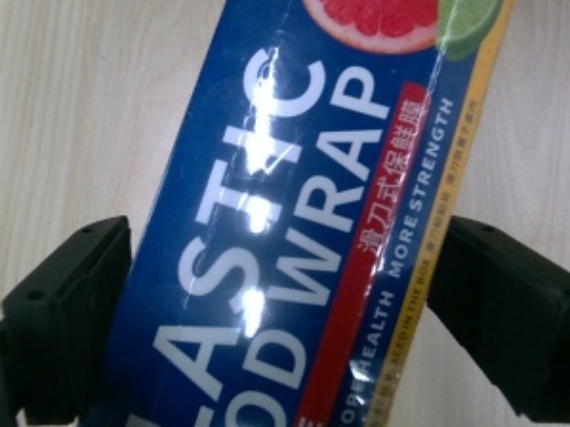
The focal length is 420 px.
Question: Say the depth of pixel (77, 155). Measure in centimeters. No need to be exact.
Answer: Roughly 19 centimeters from the viewpoint.

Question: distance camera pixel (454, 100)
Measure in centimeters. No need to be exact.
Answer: Close to 8 centimeters.

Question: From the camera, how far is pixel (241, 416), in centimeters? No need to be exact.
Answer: Roughly 7 centimeters.

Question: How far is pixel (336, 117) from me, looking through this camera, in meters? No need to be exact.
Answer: Depth: 0.08 meters.

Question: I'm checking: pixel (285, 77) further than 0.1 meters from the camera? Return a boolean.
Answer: False

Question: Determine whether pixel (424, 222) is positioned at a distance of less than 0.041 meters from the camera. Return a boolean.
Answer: False

